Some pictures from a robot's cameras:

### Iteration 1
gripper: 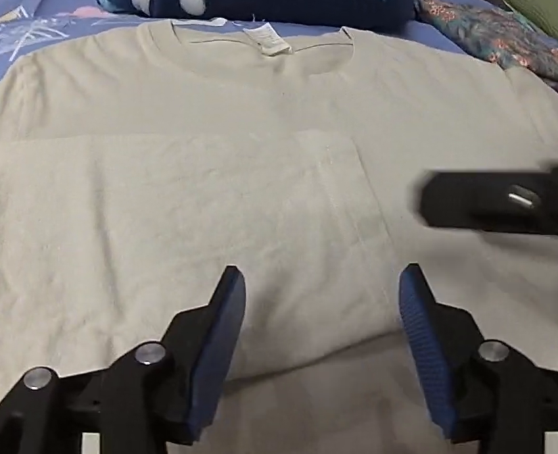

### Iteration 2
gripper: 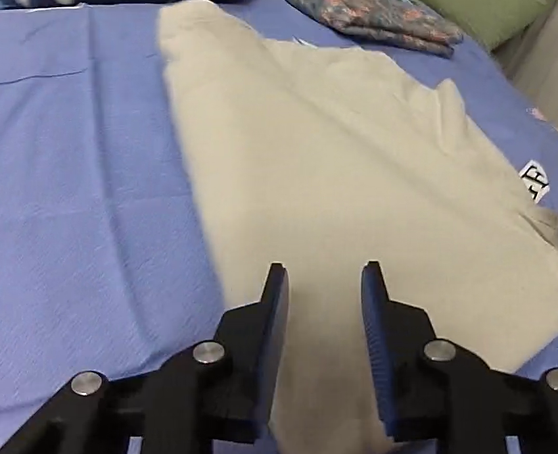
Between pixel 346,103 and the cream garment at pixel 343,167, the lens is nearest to the cream garment at pixel 343,167.
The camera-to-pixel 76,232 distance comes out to 16.4 cm.
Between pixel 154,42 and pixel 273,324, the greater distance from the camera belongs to pixel 154,42.
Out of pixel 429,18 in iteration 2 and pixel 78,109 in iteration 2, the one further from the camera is pixel 429,18 in iteration 2.
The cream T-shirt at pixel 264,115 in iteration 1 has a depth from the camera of 22.6 cm.
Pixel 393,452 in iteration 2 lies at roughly 13.5 cm from the camera.
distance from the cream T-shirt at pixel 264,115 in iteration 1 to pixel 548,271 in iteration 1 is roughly 18.6 cm
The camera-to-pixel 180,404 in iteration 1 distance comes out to 7.2 cm.
